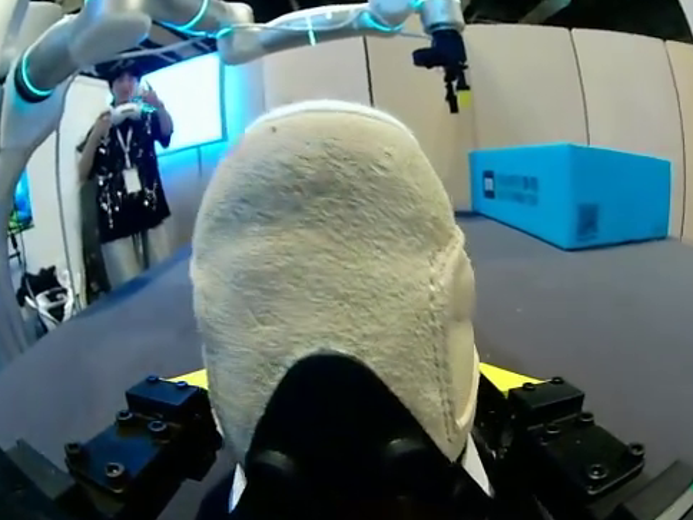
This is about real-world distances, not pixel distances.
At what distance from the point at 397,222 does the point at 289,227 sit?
0.074 ft

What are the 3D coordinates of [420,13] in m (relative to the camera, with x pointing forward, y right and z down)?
(0.487, 0.158, -0.546)

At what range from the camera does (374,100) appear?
4.849ft

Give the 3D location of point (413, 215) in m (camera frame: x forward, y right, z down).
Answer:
(0.062, 0.014, -0.009)

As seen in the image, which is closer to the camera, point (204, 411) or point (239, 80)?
point (204, 411)

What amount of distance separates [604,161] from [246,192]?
1.457ft

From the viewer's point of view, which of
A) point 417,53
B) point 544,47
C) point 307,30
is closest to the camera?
point 417,53

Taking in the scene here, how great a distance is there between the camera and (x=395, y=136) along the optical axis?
63 mm

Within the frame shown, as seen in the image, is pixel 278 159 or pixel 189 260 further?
pixel 189 260

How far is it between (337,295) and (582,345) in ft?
0.601

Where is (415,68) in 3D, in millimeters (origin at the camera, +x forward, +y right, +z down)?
(1467, 397, -1120)

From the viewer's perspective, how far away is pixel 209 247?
0.069 metres

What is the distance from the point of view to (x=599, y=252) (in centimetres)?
29.3

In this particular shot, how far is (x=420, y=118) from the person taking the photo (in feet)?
5.088

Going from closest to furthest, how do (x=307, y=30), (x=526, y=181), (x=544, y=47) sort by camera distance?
(x=526, y=181) < (x=307, y=30) < (x=544, y=47)

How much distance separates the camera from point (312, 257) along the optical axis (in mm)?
62

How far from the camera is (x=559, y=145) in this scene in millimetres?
301

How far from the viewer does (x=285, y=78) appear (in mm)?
1640

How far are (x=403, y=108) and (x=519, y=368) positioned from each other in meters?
1.661

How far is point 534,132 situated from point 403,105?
88.7cm

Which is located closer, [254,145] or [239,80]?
[254,145]

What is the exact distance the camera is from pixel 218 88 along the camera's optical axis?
1615 millimetres

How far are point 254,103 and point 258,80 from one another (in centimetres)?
17.2
